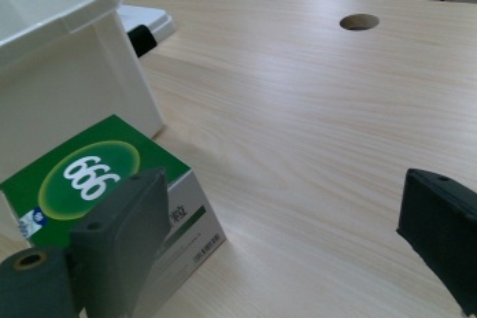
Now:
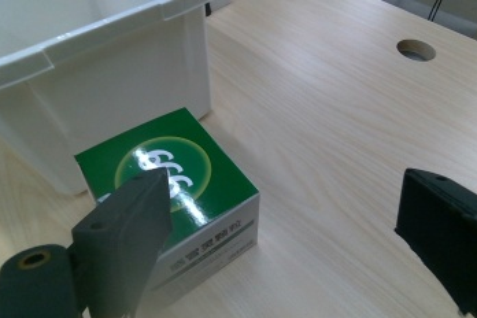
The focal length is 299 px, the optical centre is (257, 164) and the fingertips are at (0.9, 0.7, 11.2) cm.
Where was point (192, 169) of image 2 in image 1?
[120, 166]
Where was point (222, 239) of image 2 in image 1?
[170, 233]
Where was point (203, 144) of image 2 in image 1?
[135, 142]
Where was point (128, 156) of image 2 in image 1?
[53, 171]
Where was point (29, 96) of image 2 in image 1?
out of view
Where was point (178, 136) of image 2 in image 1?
[108, 140]
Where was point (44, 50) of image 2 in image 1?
out of view
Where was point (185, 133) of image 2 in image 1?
[116, 136]
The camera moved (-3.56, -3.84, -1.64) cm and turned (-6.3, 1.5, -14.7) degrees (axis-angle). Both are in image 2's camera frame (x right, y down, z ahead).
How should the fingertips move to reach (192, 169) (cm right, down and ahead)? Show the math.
Same point in image 1: (120, 166)
Lens distortion: small
Without the rotation = (120, 166) rotated by (6.3, -1.5, 14.7) degrees = (117, 96)
Shift in x = 117 - 192 = -75 px
Pixels from centre = 117 - 257 = -140 px
Depth = (focal length * move right - pixels from centre * move ahead) / shift = (299 * (-3.56) - (-140) * (-1.64)) / (-75) = (-1064.44 - 229.6) / (-75) = -1294.04 / (-75) = 17.3 cm
Right of the camera = (x - centre x) * depth / focal length = (192 - 257) * 17.3 / 299 = -3.8 cm
Down from the camera = (y - centre y) * depth / focal length = (169 - 164) * 17.3 / 299 = 0.3 cm
From the fingertips = (right, down, depth) - fingertips = (-3.8, 0.3, 17.3) - (0.9, 0.7, 11.2) = (-4.7, -0.4, 6.1) cm
Would closing now pinch that exact spot? no
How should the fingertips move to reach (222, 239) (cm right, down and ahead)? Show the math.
Same point in image 1: (170, 233)
Lens distortion: small
Without the rotation = (170, 233) rotated by (6.3, -1.5, 14.7) degrees = (152, 175)
Shift in x = 152 - 222 = -70 px
Pixels from centre = 152 - 257 = -105 px
Depth = (focal length * move right - pixels from centre * move ahead) / shift = (299 * (-3.56) - (-105) * (-1.64)) / (-70) = (-1064.44 - 172.2) / (-70) = -1236.64 / (-70) = 17.7 cm
Right of the camera = (x - centre x) * depth / focal length = (222 - 257) * 17.7 / 299 = -2.1 cm
Down from the camera = (y - centre y) * depth / focal length = (239 - 164) * 17.7 / 299 = 4.4 cm
From the fingertips = (right, down, depth) - fingertips = (-2.1, 4.4, 17.7) - (0.9, 0.7, 11.2) = (-3.0, 3.7, 6.5) cm
Would closing now pinch that exact spot? no
